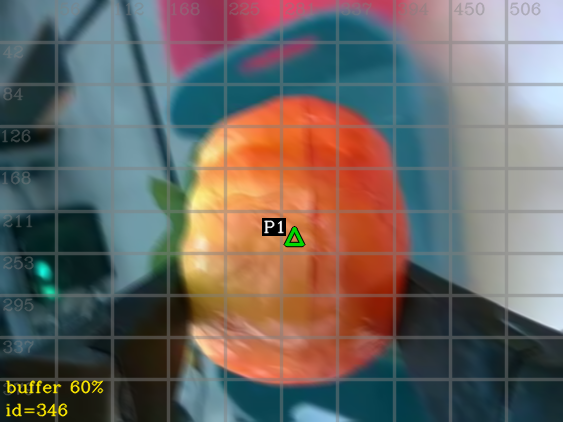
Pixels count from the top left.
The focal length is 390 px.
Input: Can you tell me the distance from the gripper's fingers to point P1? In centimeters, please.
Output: 3.0 cm away.
